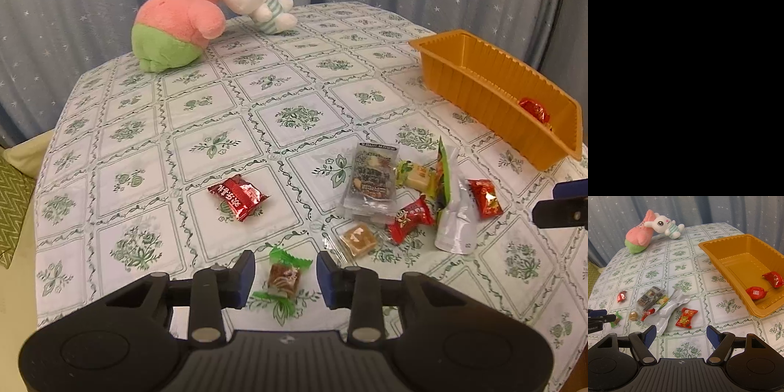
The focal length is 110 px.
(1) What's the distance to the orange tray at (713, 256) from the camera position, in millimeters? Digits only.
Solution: 258
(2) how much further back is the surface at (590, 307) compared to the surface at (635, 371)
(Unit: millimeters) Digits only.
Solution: 300
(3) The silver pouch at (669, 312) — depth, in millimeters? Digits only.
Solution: 234
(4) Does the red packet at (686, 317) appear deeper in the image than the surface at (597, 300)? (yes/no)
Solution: No
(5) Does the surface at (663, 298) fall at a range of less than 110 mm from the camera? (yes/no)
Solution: No
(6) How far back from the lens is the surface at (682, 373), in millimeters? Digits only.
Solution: 45
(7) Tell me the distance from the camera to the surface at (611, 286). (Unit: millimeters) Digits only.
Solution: 396
